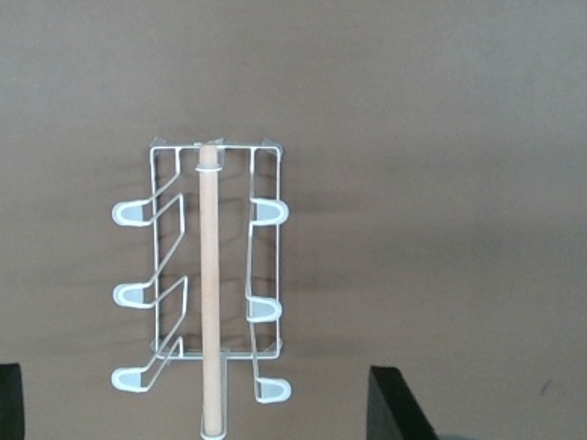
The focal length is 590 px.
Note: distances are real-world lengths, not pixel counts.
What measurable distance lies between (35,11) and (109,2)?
7.6 cm

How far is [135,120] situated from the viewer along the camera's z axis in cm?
58.8

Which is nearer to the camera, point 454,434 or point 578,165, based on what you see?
point 578,165

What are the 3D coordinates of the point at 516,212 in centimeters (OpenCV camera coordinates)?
(23.4, -0.9, 64.7)

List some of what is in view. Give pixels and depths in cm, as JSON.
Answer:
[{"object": "cup holder", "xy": [204, 288], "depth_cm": 44.7}]

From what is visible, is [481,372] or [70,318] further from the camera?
[481,372]

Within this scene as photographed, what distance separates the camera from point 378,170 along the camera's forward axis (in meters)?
0.623

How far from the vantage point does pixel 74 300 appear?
2.030 ft

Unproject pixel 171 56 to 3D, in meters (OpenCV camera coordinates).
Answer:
(-0.124, -0.166, 0.579)

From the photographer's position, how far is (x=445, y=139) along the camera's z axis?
24.57 inches

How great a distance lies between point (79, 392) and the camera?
2.099 feet

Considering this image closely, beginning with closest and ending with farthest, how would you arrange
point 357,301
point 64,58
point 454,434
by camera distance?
point 64,58 < point 357,301 < point 454,434

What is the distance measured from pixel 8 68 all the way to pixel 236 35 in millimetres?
237

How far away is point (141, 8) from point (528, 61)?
1.310ft

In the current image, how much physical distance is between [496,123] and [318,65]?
19.5 centimetres

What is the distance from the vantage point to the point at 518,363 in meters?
0.682

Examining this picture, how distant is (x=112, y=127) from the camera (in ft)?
1.926

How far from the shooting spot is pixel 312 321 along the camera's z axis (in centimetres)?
64.9
